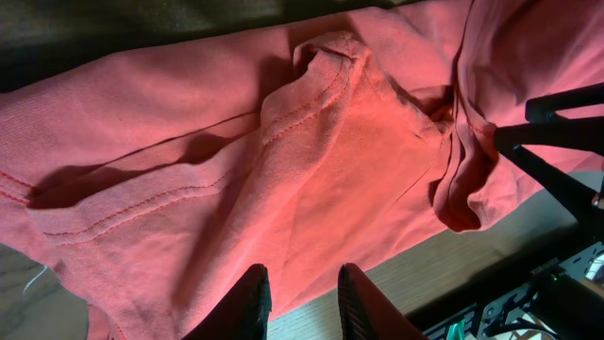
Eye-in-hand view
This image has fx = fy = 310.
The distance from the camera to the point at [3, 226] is 0.12 meters.
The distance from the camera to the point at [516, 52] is 0.20 meters.
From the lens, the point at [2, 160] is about 0.11 meters away.
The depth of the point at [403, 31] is 0.16 meters.
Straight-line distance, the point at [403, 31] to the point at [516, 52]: 0.09 meters.
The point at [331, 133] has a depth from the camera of 0.14 meters.
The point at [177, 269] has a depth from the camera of 0.16 meters.
